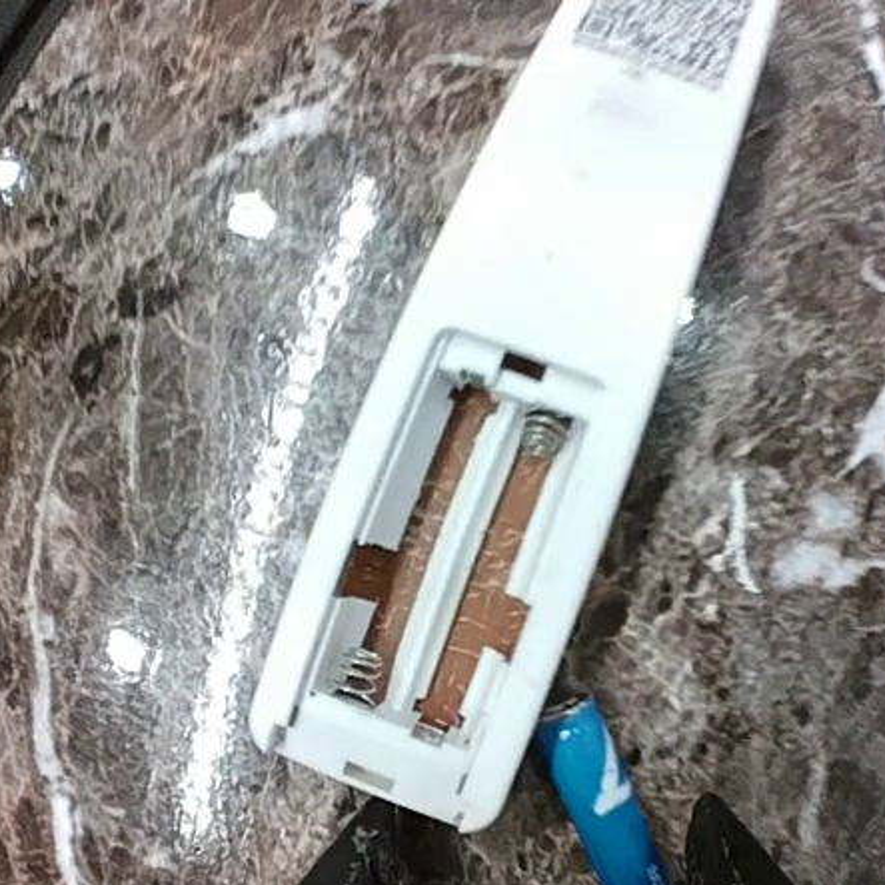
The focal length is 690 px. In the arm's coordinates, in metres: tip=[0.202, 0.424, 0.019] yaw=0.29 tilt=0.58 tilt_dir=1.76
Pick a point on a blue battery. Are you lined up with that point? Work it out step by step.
Blue battery: at (588, 768)
Spot straight below the gripper: (540, 816)
Offset right in the picture ≈ 0.006 m
Offset up in the picture ≈ 0.011 m
Picture right, in the arm's axes = (cos(yaw), sin(yaw)) = (cos(0.29), sin(0.29)) = (0.958, 0.286)
Picture up, in the arm's axes = (-sin(yaw), cos(yaw)) = (-0.286, 0.958)
Move = offset right · picture right + offset up · picture up = 0.006 · (0.958, 0.286) + 0.011 · (-0.286, 0.958) = (0.003, 0.012) m
Target = tip + move = (0.202, 0.424) + (0.003, 0.012) = (0.205, 0.436) m
Length of the move = √(0.003² + 0.012²) = 0.012 m
Lined up (within 0.02 m)? 0.012 < 0.02, so yes
